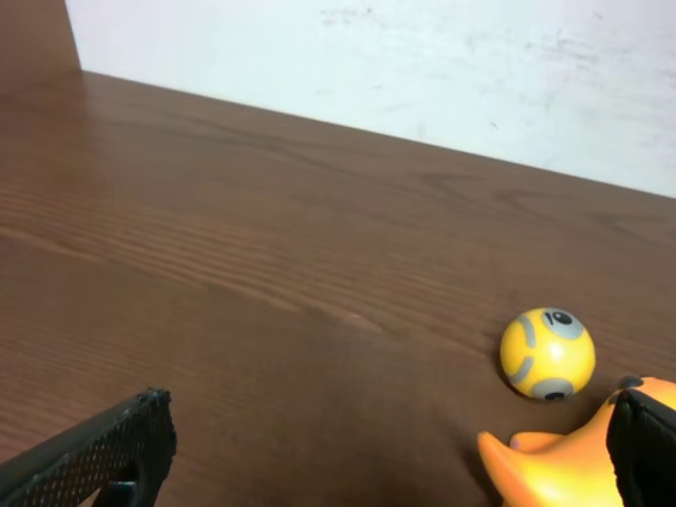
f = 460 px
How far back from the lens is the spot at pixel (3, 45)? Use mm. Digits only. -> 598
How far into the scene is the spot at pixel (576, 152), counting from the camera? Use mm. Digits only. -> 558
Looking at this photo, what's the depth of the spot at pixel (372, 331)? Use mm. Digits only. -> 331
